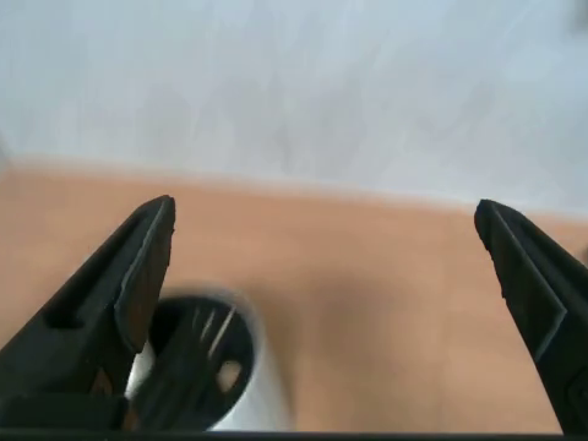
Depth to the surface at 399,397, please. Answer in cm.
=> Around 49.6cm.
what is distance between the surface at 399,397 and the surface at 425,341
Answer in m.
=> ~0.097m
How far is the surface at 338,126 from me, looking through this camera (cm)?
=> 70.2cm.
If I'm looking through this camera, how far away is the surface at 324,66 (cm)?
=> 64.4cm or so.
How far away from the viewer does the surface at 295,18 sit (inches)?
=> The depth is 24.1in.
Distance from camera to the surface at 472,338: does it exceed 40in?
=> no
